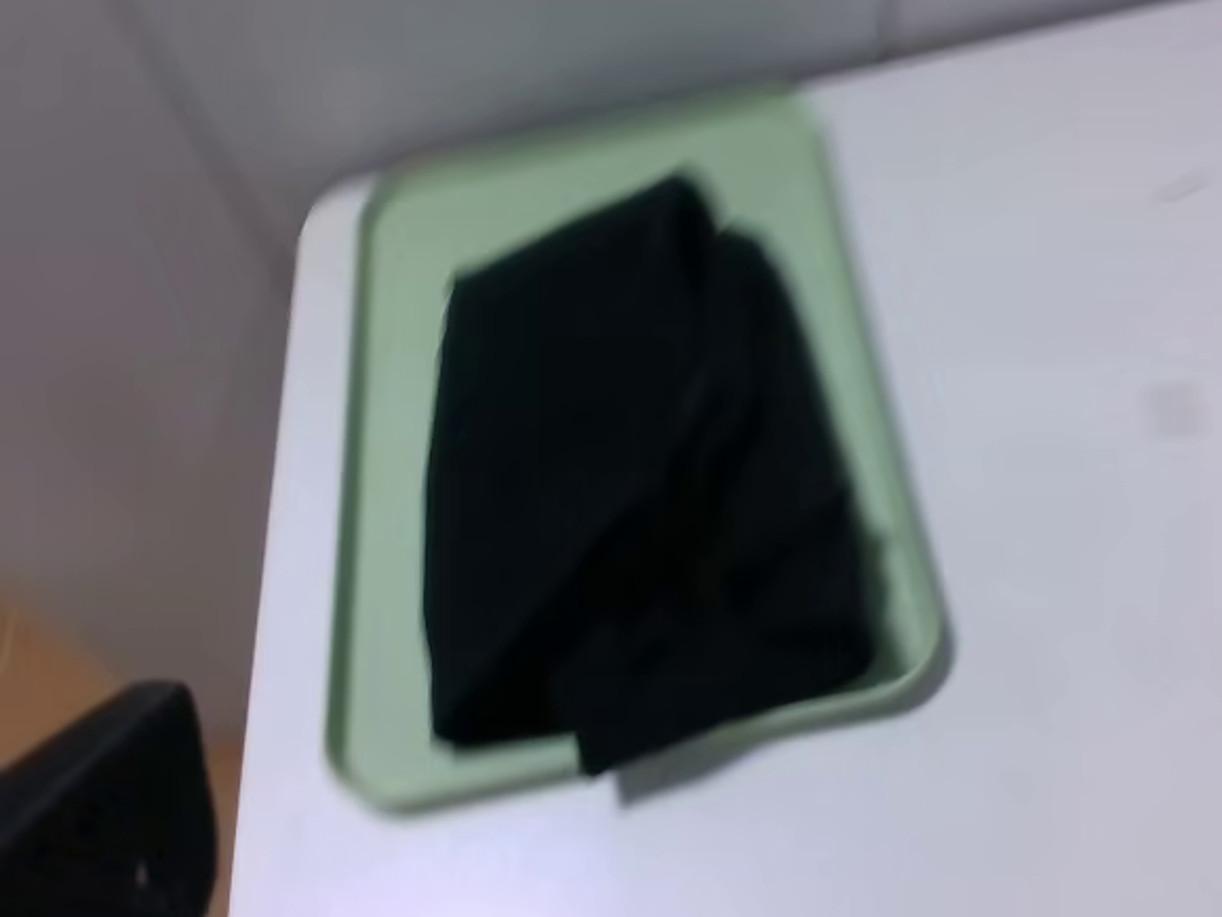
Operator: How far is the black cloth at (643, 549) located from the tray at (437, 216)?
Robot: About 29 cm, straight-line.
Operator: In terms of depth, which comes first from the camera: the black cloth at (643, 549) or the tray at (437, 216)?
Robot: It's the black cloth.
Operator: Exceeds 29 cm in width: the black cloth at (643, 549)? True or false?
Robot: false
